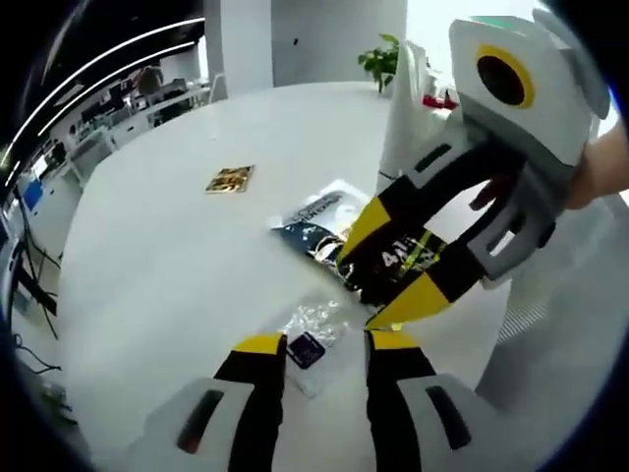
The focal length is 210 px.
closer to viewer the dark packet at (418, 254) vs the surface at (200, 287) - the surface at (200, 287)
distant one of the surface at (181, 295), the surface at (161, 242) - the surface at (161, 242)
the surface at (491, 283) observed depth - 70 millimetres
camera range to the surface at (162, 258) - 183 millimetres
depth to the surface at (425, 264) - 181 millimetres
